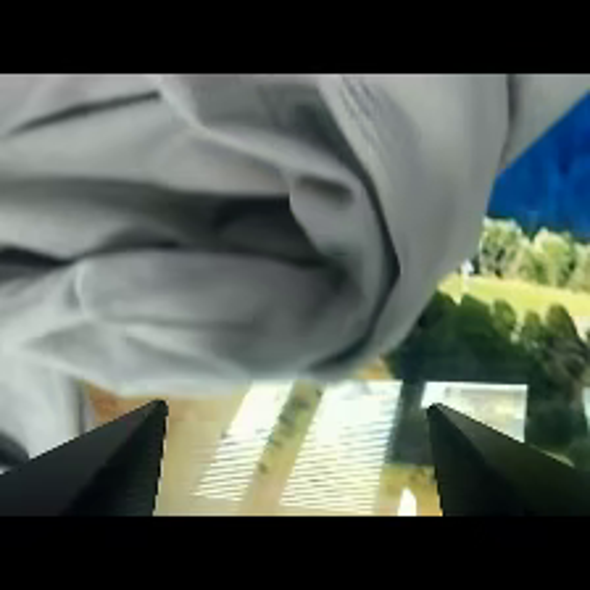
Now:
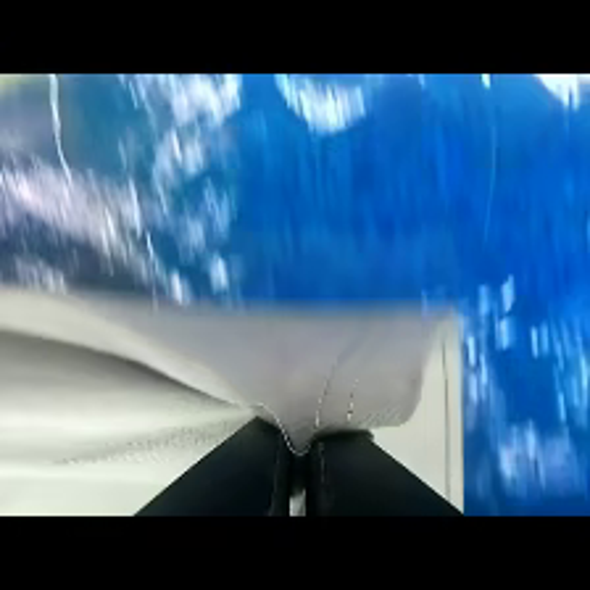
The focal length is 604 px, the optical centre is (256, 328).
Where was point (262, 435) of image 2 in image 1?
on the gripper
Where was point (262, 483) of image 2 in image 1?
on the gripper
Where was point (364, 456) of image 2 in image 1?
on the gripper
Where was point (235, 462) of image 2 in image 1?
on the gripper
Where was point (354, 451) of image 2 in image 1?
on the gripper
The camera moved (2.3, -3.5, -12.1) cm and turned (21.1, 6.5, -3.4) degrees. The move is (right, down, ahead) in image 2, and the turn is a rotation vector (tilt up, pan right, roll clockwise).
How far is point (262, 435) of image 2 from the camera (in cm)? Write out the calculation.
Same point in image 1: it moves with the camera, so can't triangulate
Estimated depth ~ 13.9 cm
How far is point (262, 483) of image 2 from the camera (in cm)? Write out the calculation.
Same point in image 1: it moves with the camera, so can't triangulate
Estimated depth ~ 11.6 cm
